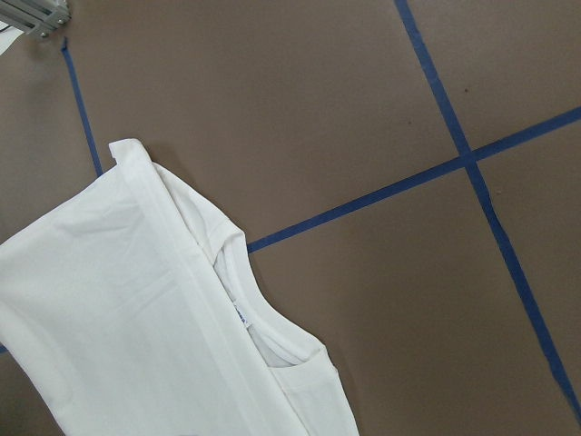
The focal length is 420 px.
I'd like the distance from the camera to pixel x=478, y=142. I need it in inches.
around 14.5in
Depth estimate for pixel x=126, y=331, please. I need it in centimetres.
around 49.0cm
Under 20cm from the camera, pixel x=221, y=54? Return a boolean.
false
